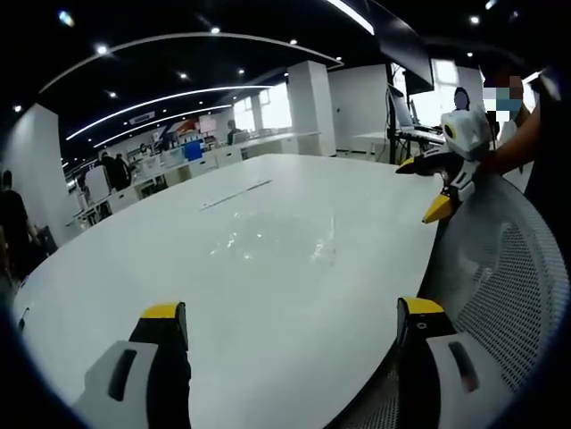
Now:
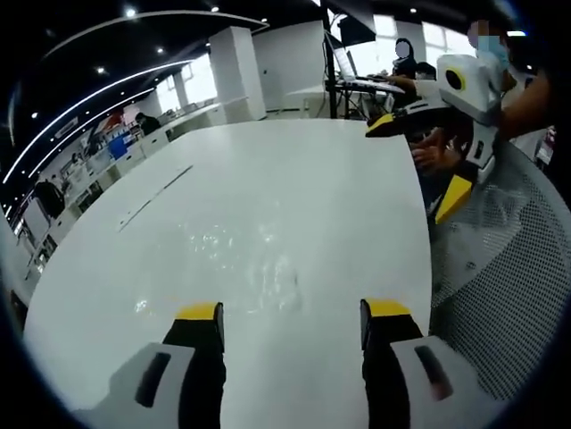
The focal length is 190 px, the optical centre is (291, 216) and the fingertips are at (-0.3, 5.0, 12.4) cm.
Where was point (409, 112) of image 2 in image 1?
[425, 156]
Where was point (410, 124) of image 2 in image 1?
[426, 165]
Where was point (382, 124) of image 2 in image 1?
[407, 164]
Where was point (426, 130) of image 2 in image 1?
[434, 169]
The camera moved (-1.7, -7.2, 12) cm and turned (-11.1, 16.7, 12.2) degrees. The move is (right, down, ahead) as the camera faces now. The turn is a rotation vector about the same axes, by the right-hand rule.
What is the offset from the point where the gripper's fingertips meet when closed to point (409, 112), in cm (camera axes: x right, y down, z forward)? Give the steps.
Same point in image 1: (425, 156)
Lens distortion: too large to triangulate
Depth ≈ 18.0 cm
Right of the camera ≈ 14.9 cm
Down from the camera ≈ -13.2 cm
Offset = (right, down, depth) - fingertips = (14.9, -13.2, 18.0) - (-0.3, 5.0, 12.4) = (15.2, -18.2, 5.6) cm
Between the fingers? no
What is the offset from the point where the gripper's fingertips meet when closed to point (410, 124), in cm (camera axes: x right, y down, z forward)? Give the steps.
Same point in image 1: (426, 165)
Lens distortion: too large to triangulate
Depth ≈ 18.8 cm
Right of the camera ≈ 15.4 cm
Down from the camera ≈ -11.8 cm
Offset = (right, down, depth) - fingertips = (15.4, -11.8, 18.8) - (-0.3, 5.0, 12.4) = (15.7, -16.8, 6.4) cm
Between the fingers? no
